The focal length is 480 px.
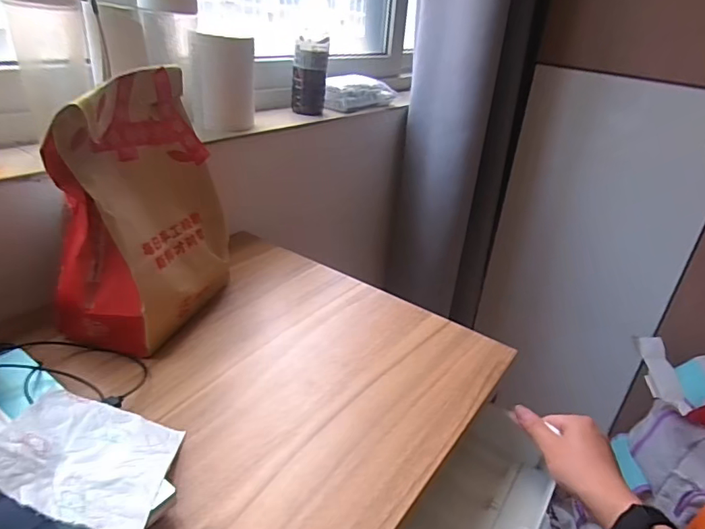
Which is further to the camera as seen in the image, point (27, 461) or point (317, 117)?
point (317, 117)

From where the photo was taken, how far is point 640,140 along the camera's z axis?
38.99 inches

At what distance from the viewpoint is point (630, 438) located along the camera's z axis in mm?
1020

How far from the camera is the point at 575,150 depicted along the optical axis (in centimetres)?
108.7

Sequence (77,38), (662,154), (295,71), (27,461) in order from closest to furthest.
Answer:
(27,461) < (77,38) < (295,71) < (662,154)

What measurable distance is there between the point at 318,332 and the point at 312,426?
14.7cm

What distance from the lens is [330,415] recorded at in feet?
1.538

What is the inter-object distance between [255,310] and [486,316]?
85.0cm

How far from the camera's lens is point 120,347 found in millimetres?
522

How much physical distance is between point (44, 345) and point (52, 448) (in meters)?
0.193

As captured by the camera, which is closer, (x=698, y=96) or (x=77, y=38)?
(x=77, y=38)

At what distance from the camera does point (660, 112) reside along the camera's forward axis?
94.3 cm

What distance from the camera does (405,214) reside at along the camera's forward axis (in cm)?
112.7

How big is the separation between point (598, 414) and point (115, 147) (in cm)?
121.6

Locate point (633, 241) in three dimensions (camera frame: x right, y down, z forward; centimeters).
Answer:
(64.7, -5.4, 106.9)

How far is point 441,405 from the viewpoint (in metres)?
0.487

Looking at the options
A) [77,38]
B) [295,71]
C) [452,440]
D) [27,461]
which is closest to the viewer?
[27,461]

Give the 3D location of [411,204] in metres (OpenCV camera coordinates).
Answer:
(0.140, -0.141, 1.113)

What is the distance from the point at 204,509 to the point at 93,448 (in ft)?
0.321

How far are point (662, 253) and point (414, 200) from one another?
0.564m

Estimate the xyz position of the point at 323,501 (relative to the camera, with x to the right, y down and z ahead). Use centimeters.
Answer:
(-2.3, 19.1, 38.7)

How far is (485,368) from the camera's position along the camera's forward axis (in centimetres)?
54.2

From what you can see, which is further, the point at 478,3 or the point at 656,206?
the point at 656,206
